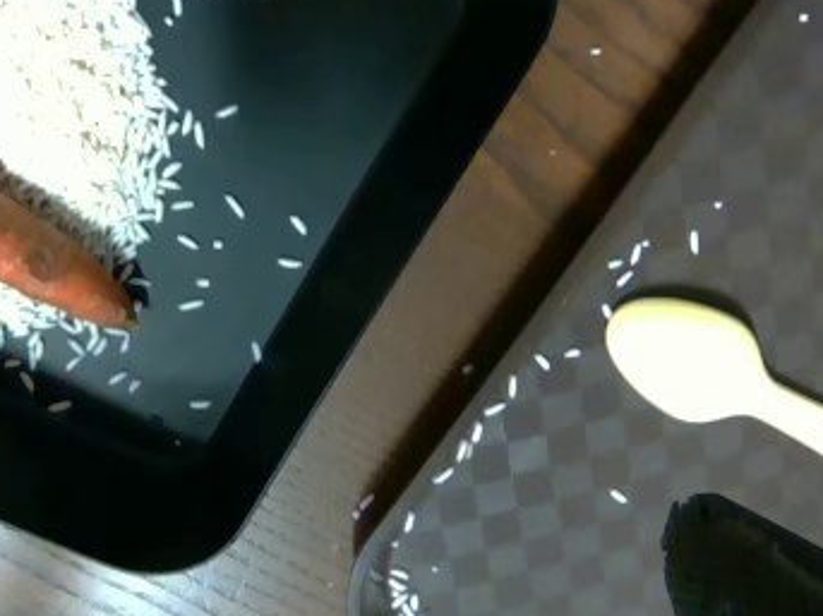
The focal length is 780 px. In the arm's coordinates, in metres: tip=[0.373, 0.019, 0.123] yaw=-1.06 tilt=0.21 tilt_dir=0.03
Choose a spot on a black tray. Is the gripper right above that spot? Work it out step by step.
Black tray: pixel (334, 300)
Going straight down, the gripper lands at: (254, 264)
Offset right in the image ≈ 0.021 m
Offset up in the image ≈ -0.007 m
Image right, in the arm's axes = (cos(yaw), sin(yaw)) = (cos(-1.06), sin(-1.06)) = (0.489, -0.872)
Image up, in the arm's axes = (-sin(yaw), cos(yaw)) = (0.872, 0.489)
Move = offset right · image right + offset up · image up = 0.021 · (0.489, -0.872) + (-0.007) · (0.872, 0.489) = (0.004, -0.022) m
Target = tip + move = (0.373, 0.019) + (0.004, -0.022) = (0.377, -0.003) m
Distance to move = √(0.004² + (-0.022)²) = 0.022 m
Lined up (within 0.02 m)? 0.022 ≥ 0.02, so no
